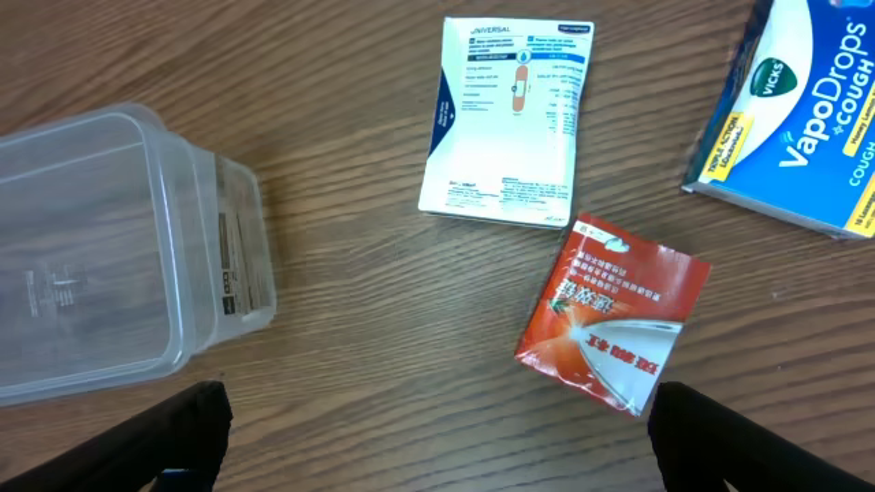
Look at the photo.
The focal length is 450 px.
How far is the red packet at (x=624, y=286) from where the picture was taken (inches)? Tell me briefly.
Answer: Close to 9.0 inches.
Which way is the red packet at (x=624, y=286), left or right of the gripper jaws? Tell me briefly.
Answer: My answer: right.
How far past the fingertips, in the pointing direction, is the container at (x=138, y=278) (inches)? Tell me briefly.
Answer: Still 8.4 inches.
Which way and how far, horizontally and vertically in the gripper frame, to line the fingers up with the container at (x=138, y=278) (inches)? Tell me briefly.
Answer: The gripper should go 8.7 inches left and 3.4 inches down.
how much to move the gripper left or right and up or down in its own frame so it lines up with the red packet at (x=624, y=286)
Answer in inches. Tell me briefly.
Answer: Move the gripper 3.8 inches right and 1.7 inches down.
